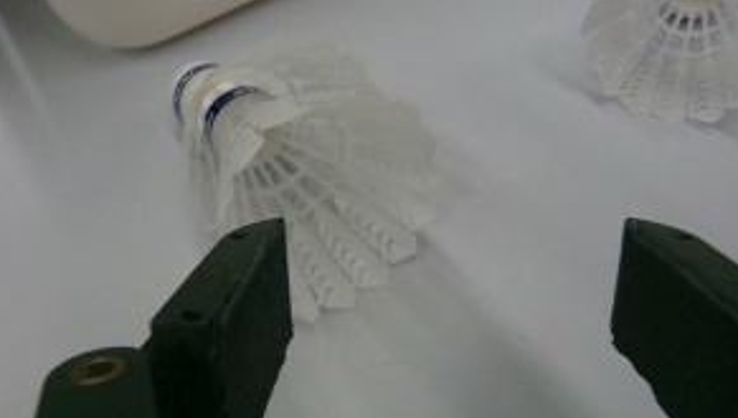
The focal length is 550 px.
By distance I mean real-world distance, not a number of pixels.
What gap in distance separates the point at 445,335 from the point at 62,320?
113 mm

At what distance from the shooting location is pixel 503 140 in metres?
0.189

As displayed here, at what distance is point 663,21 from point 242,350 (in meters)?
0.176

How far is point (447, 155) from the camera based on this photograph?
188 millimetres

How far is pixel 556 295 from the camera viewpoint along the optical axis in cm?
15.1

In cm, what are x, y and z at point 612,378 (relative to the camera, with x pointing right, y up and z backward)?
(6.2, -4.3, -13.5)

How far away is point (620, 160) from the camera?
177 millimetres

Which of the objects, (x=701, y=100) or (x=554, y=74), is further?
(x=554, y=74)

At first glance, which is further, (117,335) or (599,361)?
(117,335)

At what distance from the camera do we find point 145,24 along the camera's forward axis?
23.1 cm

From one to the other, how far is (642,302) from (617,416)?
0.059m

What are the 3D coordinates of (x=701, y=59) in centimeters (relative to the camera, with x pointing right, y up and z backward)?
(11.3, 5.1, -18.0)

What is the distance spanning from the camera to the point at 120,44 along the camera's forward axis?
0.238 meters

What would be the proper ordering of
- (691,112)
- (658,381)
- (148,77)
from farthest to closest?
(148,77) > (691,112) > (658,381)

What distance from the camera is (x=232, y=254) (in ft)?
0.287

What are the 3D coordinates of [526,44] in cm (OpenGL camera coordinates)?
(6.3, 6.6, -21.8)

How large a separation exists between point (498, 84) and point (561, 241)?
73mm

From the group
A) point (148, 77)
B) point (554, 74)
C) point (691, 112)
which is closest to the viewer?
point (691, 112)

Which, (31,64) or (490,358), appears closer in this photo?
(490,358)

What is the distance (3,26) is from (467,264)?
0.820 feet

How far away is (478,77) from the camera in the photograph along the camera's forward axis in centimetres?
21.0

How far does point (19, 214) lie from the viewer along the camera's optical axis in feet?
0.647

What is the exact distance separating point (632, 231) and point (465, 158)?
0.100m
